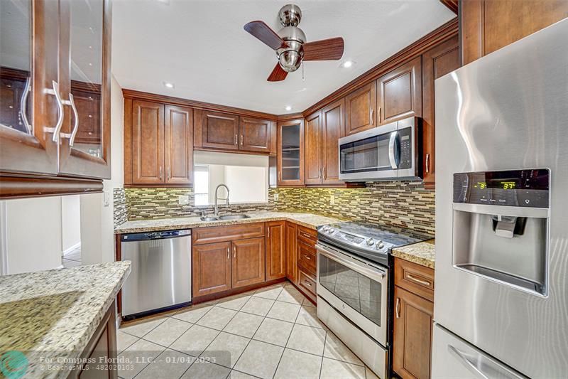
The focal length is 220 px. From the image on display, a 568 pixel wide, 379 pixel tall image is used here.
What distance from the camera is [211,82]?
2.25 meters

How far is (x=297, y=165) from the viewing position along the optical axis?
313 cm

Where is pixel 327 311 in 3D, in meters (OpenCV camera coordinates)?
(0.41, 1.15, 2.03)

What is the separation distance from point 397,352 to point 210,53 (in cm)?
261

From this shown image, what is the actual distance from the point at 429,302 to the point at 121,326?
104 inches

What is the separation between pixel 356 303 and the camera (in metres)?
1.73

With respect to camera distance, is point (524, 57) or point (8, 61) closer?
point (8, 61)

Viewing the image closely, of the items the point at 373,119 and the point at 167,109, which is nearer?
the point at 373,119

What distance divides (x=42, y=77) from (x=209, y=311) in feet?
7.93

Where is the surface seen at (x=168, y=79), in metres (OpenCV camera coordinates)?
(-1.16, -1.11, 2.17)

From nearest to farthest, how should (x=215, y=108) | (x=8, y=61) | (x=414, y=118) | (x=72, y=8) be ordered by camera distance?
1. (x=8, y=61)
2. (x=72, y=8)
3. (x=414, y=118)
4. (x=215, y=108)

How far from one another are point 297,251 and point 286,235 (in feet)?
0.97

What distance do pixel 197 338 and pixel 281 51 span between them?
240cm

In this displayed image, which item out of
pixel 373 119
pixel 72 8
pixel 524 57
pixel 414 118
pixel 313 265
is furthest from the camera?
pixel 313 265

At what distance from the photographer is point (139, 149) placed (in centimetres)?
247

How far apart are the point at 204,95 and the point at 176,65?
0.63 metres

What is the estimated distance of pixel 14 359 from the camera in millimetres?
478

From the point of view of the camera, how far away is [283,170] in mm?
3227

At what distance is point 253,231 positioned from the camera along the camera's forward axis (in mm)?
2734

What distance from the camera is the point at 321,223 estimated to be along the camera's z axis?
7.90ft

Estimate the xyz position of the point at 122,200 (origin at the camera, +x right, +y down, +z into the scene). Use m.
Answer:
(-1.82, 0.12, 2.43)

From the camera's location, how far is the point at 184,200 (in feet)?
9.43

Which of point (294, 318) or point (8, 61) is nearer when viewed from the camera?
point (8, 61)
